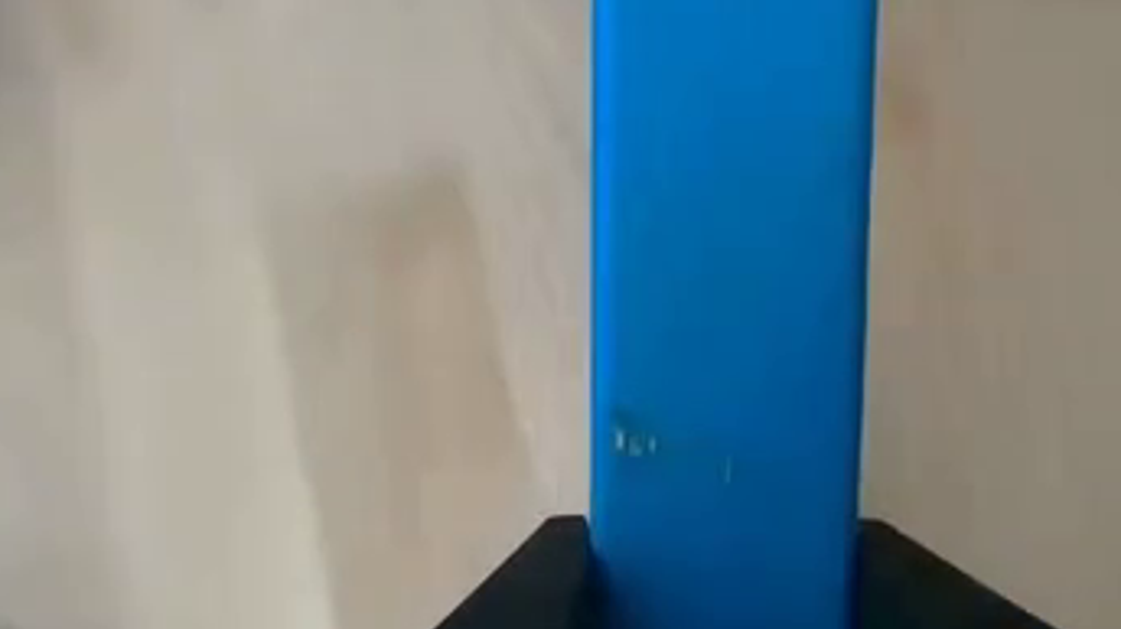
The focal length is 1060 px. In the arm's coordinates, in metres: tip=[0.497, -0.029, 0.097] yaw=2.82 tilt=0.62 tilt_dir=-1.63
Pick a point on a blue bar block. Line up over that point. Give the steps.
Blue bar block: pixel (731, 229)
Spot straight below the gripper: (715, 587)
Gap right in the image ≈ 0.004 m
Gap up in the image ≈ 0.028 m
Image right, in the arm's axes = (cos(yaw), sin(yaw)) = (cos(2.82), sin(2.82)) = (-0.949, 0.316)
Image up, in the arm's axes = (-sin(yaw), cos(yaw)) = (-0.316, -0.949)
Move = gap right * image right + gap up * image up = 0.004 * (-0.949, 0.316) + 0.028 * (-0.316, -0.949) = (-0.013, -0.025) m
Goal = tip + move = (0.497, -0.029) + (-0.013, -0.025) = (0.484, -0.054) m
Length of the move = sqrt((-0.013)^2 + (-0.025)^2) = 0.028 m
Lined up before moving (within 0.02 m)? 0.028 >= 0.02, so no
